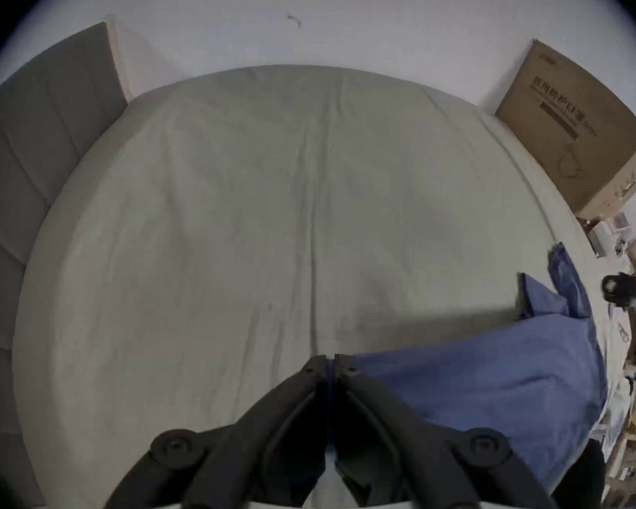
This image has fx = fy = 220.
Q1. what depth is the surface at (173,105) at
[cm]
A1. 37.9 centimeters

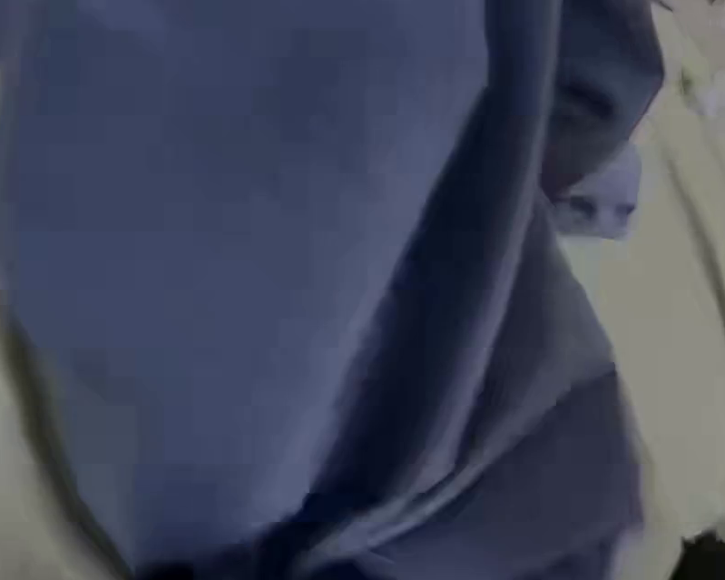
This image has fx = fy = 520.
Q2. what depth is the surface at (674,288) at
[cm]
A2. 22.5 centimeters

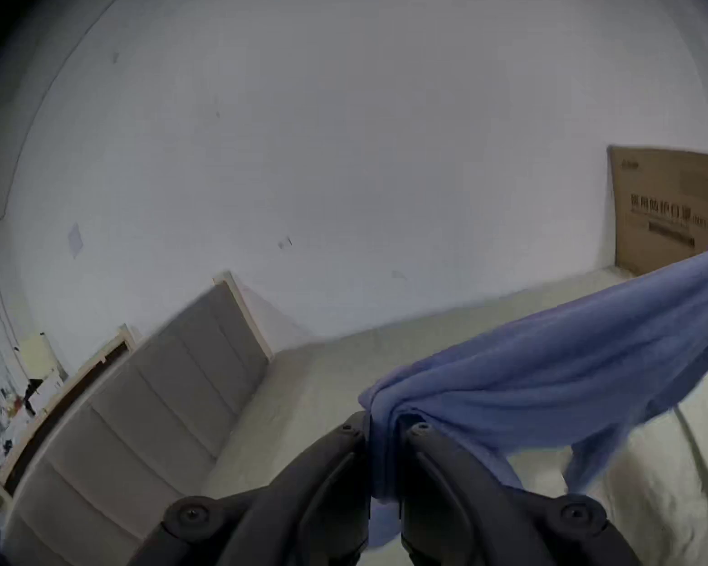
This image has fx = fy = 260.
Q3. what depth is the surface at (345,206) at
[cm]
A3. 79.0 centimeters

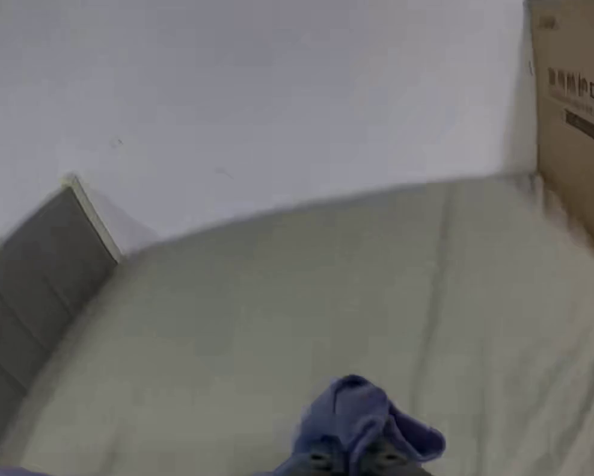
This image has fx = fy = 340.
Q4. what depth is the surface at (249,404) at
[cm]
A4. 47.3 centimeters

